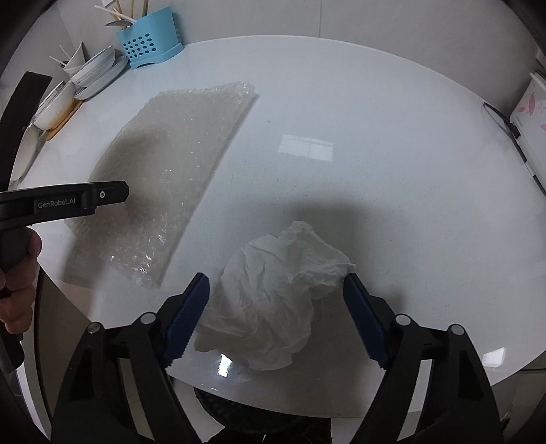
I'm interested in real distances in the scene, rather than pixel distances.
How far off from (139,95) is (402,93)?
40.8 cm

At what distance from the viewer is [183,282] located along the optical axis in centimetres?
13.2

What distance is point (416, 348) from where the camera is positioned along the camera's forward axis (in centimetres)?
5.1

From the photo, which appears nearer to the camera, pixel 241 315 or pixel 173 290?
pixel 241 315

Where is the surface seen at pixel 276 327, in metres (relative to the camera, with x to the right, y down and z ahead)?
(-0.001, 0.056, 0.103)

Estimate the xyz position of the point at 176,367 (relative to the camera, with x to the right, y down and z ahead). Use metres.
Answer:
(-0.071, 0.101, 0.108)

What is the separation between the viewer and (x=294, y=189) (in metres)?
0.16

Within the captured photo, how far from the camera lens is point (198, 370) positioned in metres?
0.11

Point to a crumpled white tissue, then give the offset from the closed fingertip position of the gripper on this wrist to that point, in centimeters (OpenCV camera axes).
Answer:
[269, 307], offset (-0.6, 1.0, -2.2)

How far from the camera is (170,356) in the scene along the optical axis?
0.192 ft

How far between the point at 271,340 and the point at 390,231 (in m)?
0.11

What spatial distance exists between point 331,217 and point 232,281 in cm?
8.0

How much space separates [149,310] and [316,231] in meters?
0.14

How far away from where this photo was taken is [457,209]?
144 mm

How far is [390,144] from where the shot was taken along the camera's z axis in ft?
0.57

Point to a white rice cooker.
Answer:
(532, 113)

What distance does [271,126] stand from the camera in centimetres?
18.5

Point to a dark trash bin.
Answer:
[238, 413]

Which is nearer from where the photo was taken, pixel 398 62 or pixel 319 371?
pixel 319 371

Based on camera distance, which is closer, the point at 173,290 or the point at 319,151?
the point at 173,290
